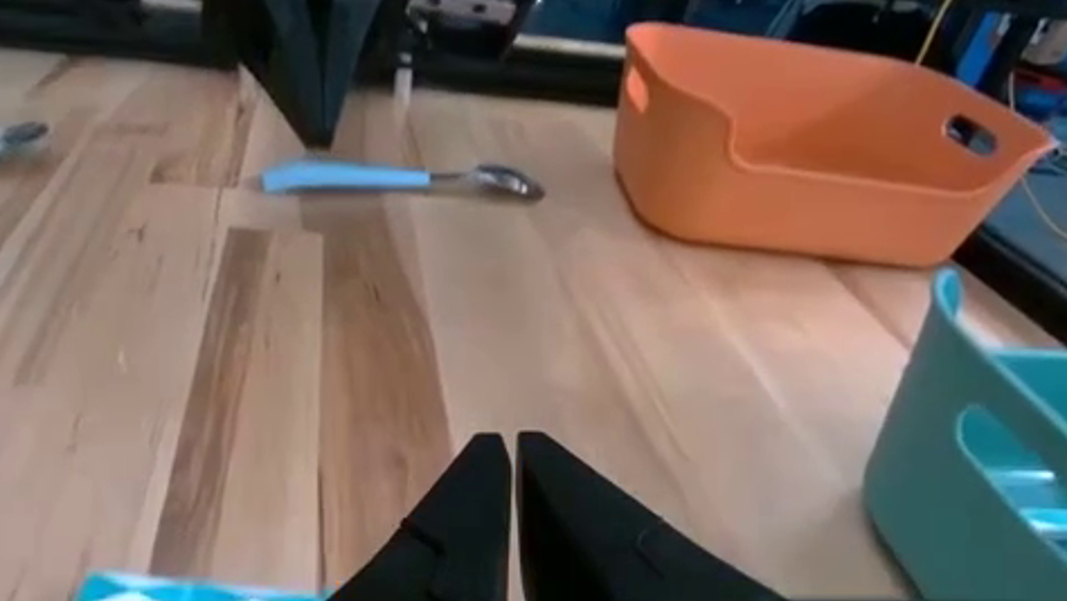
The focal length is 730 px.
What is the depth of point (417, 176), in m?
0.40
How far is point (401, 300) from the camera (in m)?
0.31
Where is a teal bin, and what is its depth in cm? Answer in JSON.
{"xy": [982, 401], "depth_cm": 18.5}
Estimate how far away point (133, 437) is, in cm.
23.0
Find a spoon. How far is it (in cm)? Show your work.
Pixel: (302, 176)
Edge pixels: (264, 174), (536, 184)
Span in pixels = sqrt((536 - 264)**2 + (184 - 174)**2) = 272 px
Real span ~ 15.0 cm
Distance from the camera = focal length * real span / span in pixels = 730 * 15.0 / 272 = 40.3 cm
